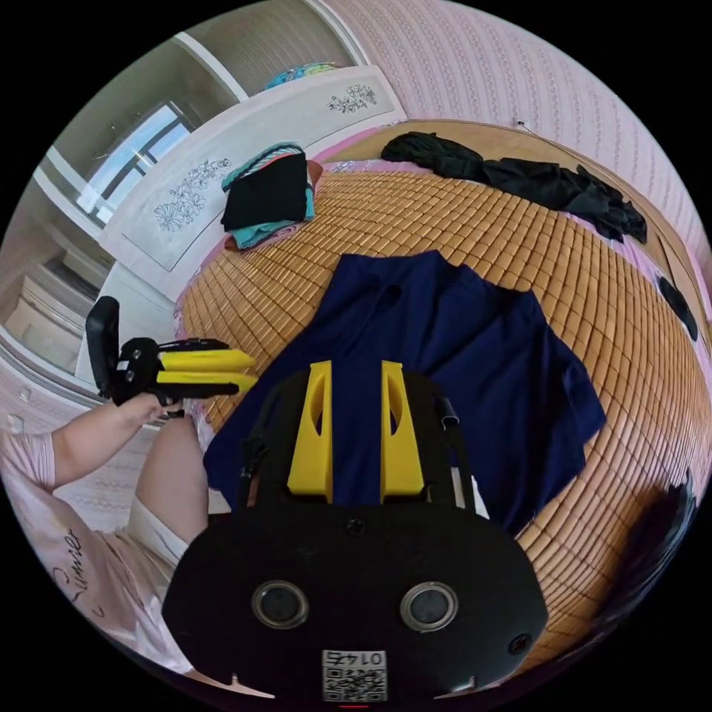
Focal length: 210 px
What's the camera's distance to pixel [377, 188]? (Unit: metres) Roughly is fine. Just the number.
0.44
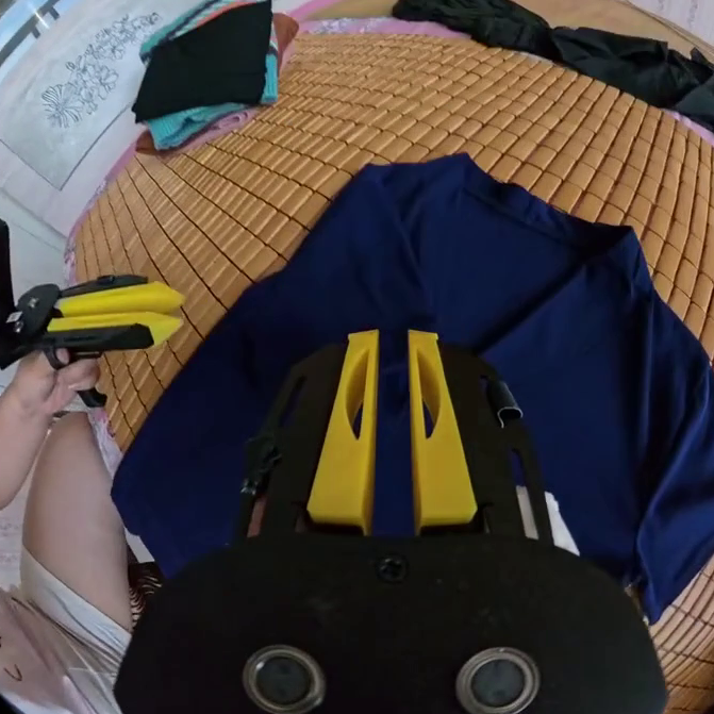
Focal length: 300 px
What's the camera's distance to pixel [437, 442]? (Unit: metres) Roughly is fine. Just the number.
0.07
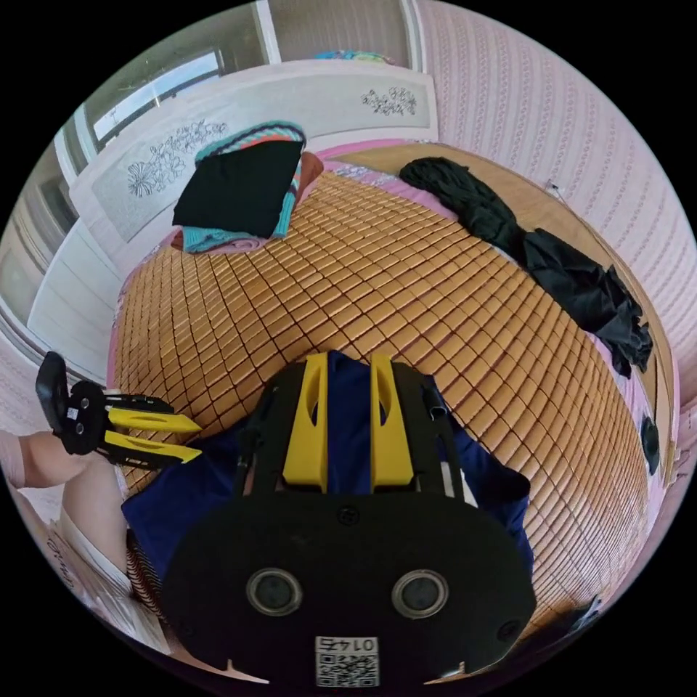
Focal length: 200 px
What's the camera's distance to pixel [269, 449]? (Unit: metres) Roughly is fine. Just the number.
0.07
